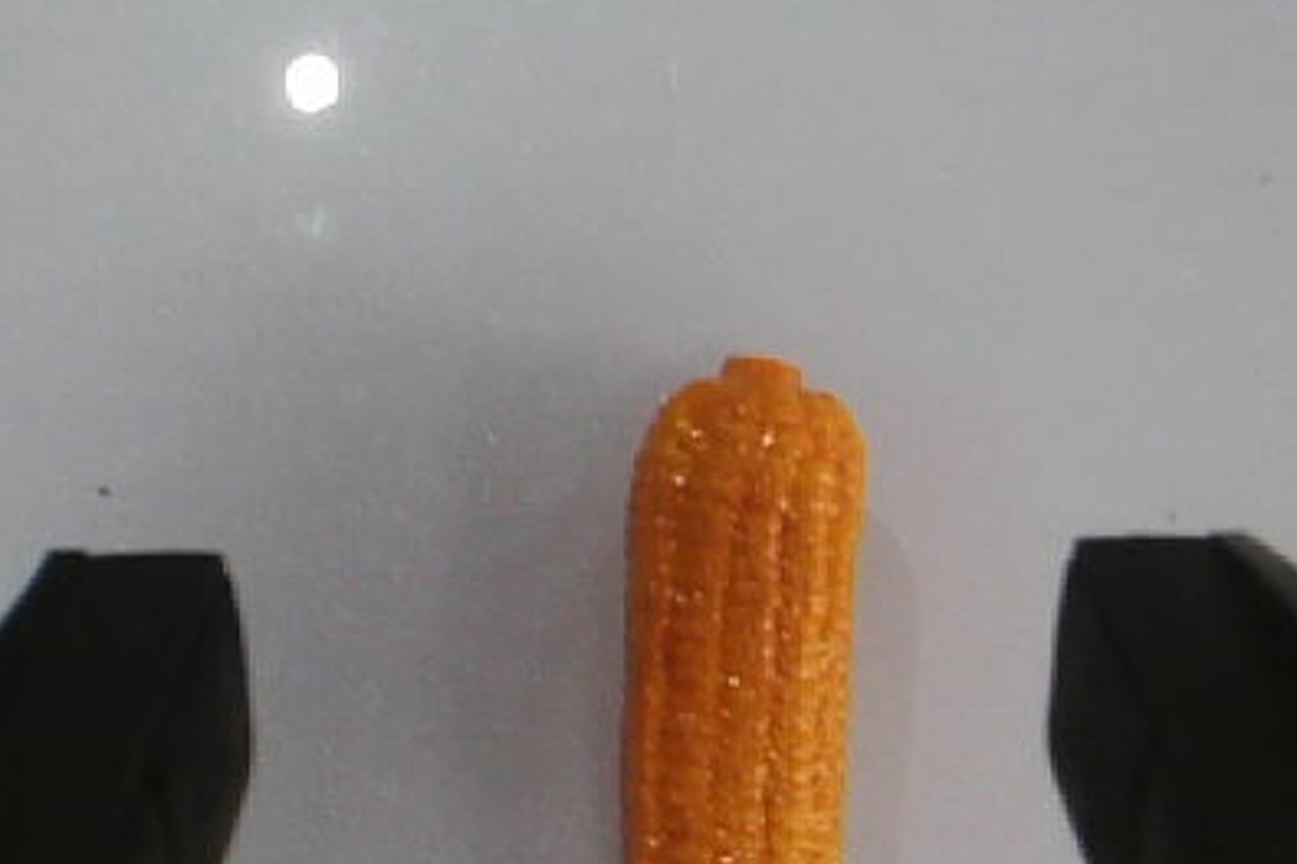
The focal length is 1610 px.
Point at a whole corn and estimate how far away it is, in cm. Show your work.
Pixel: (750, 461)
Edges: (630, 701), (846, 714)
Apparent span = √((846 - 630)² + (714 - 701)²) = 216 px
True span ≈ 4.0 cm
Depth = focal length · true span / apparent span = 1610 · 4.0 / 216 = 29.8 cm
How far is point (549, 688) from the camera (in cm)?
33.8
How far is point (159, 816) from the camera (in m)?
0.092
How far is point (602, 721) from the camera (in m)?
0.335
